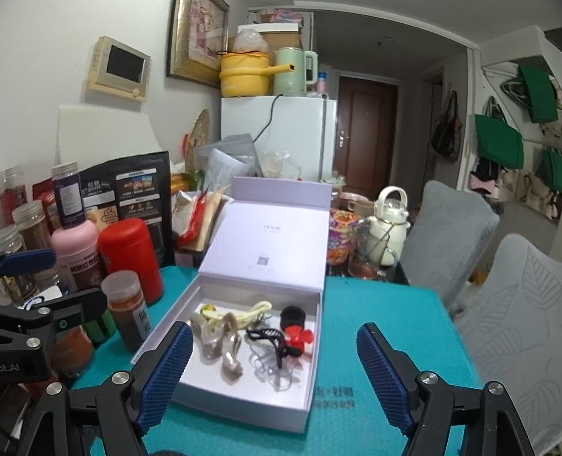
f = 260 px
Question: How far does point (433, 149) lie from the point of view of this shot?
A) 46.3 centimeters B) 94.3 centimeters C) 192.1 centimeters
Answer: C) 192.1 centimeters

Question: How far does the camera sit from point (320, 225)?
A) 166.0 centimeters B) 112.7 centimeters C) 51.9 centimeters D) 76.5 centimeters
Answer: C) 51.9 centimeters

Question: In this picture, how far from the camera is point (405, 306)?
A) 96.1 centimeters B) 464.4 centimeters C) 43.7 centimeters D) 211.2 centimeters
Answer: C) 43.7 centimeters

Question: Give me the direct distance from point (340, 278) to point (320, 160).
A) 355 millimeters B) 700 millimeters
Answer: B) 700 millimeters

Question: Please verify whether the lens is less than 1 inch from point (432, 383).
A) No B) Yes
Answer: A) No

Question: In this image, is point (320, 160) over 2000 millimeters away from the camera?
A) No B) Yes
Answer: A) No

